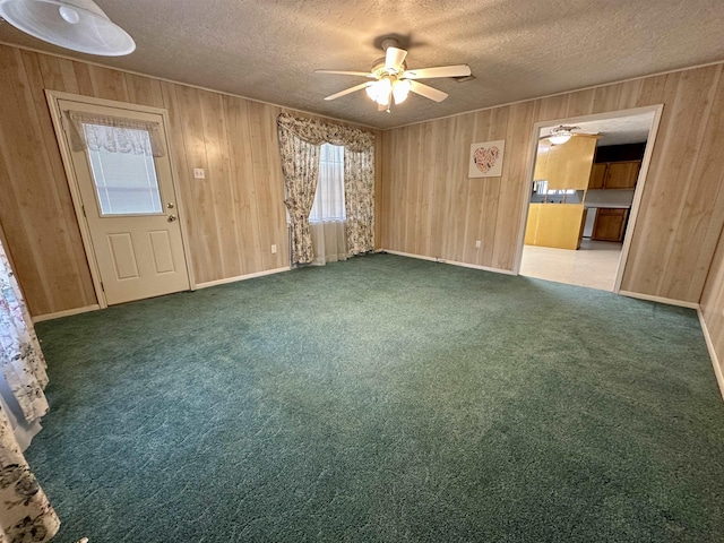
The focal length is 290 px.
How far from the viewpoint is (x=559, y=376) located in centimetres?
196

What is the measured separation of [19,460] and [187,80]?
3.68 metres

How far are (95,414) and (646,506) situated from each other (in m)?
2.70

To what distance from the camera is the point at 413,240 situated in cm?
552

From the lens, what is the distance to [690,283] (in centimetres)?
308

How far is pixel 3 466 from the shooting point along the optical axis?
0.87m

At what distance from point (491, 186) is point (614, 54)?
1.92 metres

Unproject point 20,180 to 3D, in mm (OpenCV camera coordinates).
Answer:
(-3100, -828, 2625)

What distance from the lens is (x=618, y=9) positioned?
1.91m

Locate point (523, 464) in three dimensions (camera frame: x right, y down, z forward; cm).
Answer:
(74, 89, 133)

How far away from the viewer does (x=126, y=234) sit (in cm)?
319

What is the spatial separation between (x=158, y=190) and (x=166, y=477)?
3.10 metres

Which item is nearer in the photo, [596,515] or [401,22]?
[596,515]

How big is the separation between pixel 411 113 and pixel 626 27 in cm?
266

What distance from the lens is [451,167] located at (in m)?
4.72

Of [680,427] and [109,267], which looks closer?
[680,427]

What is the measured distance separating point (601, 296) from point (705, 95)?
85.0 inches

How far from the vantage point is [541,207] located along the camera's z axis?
6.63 meters

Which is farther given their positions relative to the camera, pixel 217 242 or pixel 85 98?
pixel 217 242

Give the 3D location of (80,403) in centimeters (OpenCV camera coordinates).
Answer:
(-168, 79, 173)

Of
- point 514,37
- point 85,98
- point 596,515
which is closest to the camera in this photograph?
point 596,515

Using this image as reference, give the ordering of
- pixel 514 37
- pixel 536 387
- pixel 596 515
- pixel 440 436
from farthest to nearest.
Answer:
pixel 514 37, pixel 536 387, pixel 440 436, pixel 596 515

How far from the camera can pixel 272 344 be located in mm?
2369
